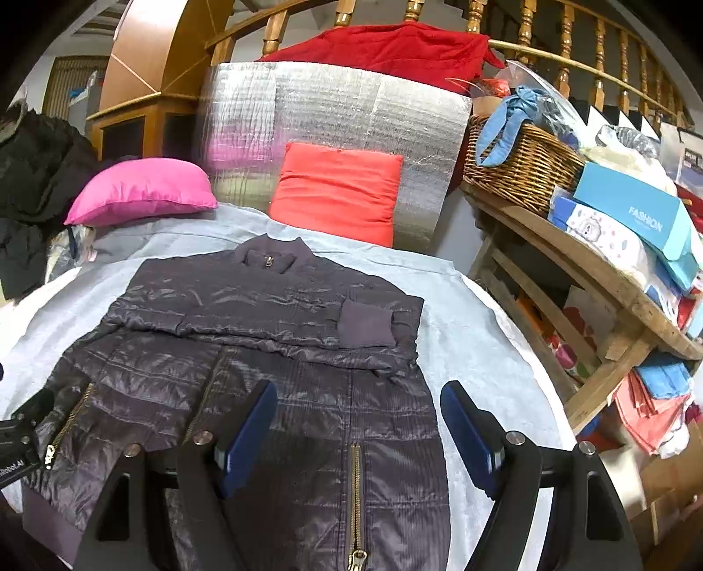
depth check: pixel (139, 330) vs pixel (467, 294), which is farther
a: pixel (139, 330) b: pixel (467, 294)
b
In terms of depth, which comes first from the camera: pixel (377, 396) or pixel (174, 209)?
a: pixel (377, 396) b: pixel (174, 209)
a
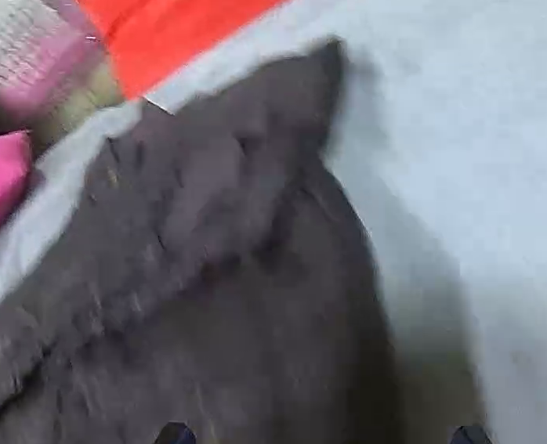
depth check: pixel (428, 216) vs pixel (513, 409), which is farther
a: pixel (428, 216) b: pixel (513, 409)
a
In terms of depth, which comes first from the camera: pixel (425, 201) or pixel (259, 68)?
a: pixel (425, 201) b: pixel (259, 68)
a
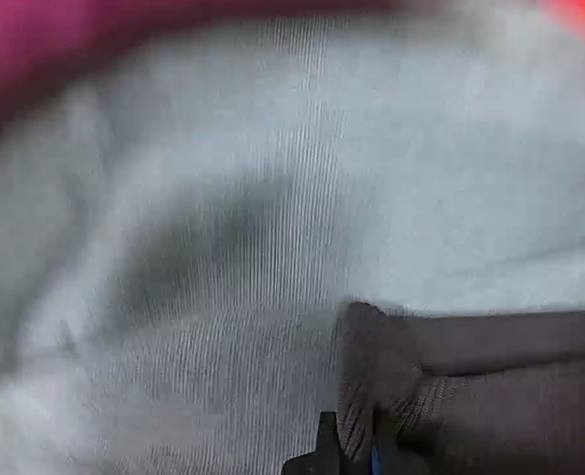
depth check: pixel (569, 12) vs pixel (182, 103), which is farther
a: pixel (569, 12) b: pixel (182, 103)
a
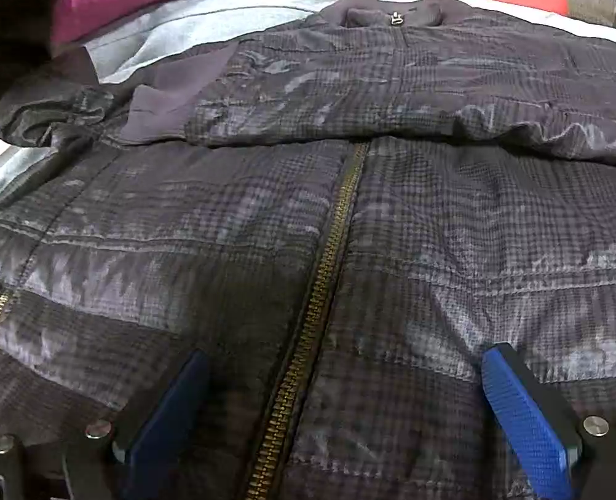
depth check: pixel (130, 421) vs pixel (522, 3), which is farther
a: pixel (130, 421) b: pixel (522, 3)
b
